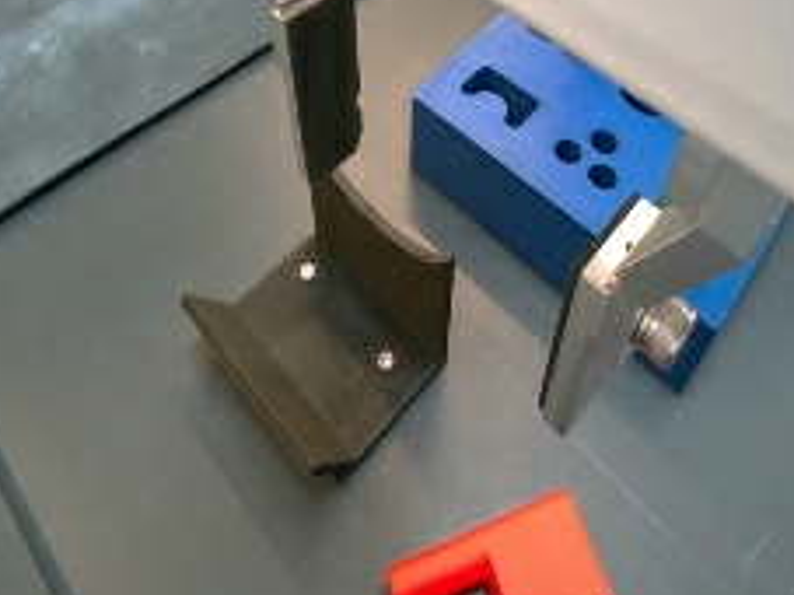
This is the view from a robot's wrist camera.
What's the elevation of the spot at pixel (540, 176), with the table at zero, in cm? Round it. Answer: About 5 centimeters.
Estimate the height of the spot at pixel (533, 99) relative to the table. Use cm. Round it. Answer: About 5 centimeters.
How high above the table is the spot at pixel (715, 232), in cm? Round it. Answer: About 22 centimeters.
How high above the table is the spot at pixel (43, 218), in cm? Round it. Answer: About 0 centimeters.
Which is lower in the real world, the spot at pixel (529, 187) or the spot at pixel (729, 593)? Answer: The spot at pixel (729, 593).
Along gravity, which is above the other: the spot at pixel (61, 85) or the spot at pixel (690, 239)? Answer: The spot at pixel (690, 239).
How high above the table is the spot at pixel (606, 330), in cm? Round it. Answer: About 19 centimeters.
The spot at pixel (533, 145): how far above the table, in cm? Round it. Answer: About 5 centimeters.
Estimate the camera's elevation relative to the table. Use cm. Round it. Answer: About 28 centimeters.
